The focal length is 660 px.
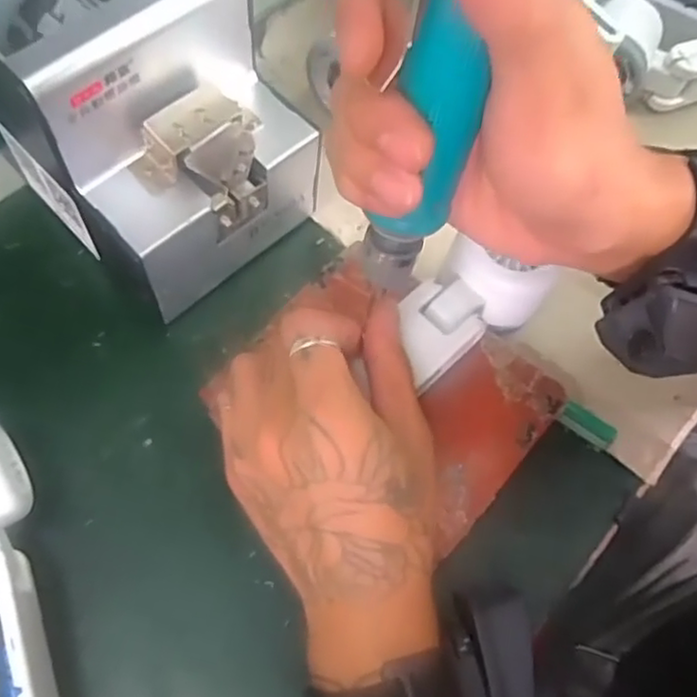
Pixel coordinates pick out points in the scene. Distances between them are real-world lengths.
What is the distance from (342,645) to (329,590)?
22 mm

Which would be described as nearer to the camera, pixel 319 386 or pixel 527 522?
pixel 319 386

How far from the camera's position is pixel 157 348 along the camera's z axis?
38.4 centimetres

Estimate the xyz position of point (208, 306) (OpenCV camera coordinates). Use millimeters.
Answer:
(-85, -25, 393)

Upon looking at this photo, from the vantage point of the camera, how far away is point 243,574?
0.34 metres

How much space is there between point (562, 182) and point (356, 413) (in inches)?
4.43

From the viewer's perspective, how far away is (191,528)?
348 millimetres

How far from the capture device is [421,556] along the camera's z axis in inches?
10.87

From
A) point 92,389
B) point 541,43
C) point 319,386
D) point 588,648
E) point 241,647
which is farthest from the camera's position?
point 588,648

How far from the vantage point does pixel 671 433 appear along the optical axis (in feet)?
1.27

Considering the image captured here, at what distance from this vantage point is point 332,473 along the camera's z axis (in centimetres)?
26.0

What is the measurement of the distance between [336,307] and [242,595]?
0.16 m

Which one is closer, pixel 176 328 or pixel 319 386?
pixel 319 386

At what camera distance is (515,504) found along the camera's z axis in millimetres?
363

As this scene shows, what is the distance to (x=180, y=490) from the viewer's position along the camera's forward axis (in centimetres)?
35.2

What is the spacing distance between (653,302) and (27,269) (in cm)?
34.0

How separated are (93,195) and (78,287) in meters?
0.08

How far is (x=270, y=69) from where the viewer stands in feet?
1.57

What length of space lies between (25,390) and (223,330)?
0.387ft

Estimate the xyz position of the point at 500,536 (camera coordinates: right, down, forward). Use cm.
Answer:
(7.9, 9.9, 35.5)

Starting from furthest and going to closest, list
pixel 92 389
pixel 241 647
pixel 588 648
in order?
pixel 588 648 → pixel 92 389 → pixel 241 647

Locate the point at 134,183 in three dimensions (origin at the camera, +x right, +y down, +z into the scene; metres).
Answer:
(-0.111, -0.085, 0.334)
